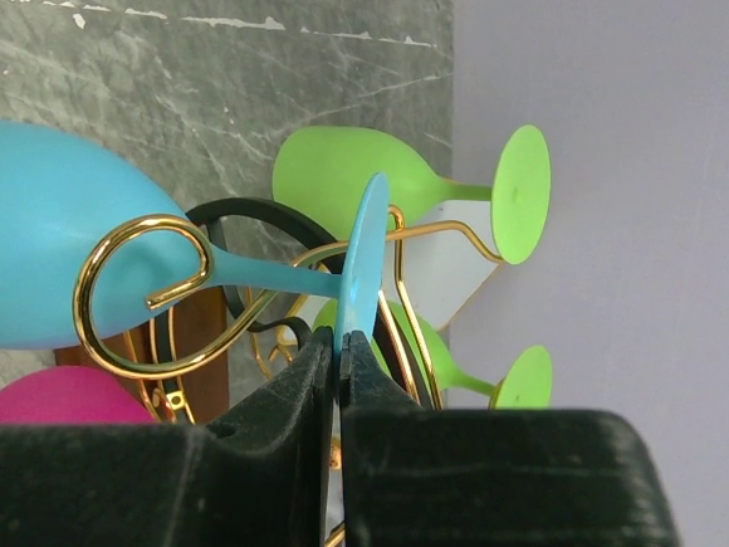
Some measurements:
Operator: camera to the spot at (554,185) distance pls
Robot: Around 23.2 inches.
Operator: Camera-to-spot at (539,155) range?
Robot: It's about 11.2 inches away.
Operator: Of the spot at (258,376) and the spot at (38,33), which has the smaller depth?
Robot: That would be the spot at (38,33).
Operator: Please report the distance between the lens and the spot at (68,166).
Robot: About 6.0 inches.
